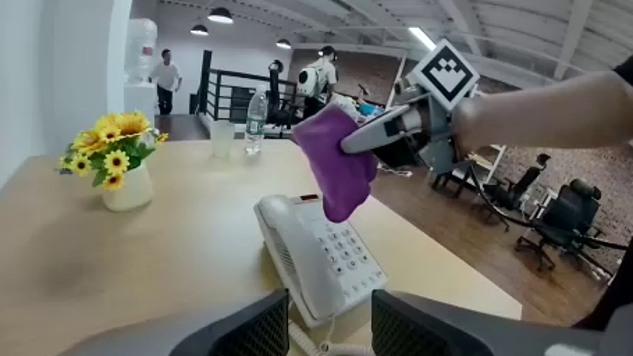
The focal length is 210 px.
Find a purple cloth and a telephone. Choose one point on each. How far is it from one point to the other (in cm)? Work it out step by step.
Purple cloth: at (344, 175), depth ≈ 25.9 cm
Telephone: at (329, 271), depth ≈ 27.4 cm
Difference in the image plane ≈ 13.0 cm
Depth difference = 27.4 - 25.9 = 1.5 cm
Total distance = sqrt(difference in the image plane^2 + depth difference^2) = sqrt(13.0^2 + 1.5^2) = 13.1 cm
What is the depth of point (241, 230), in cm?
37.6
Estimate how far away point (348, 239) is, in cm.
35.8
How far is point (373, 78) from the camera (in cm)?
516.7
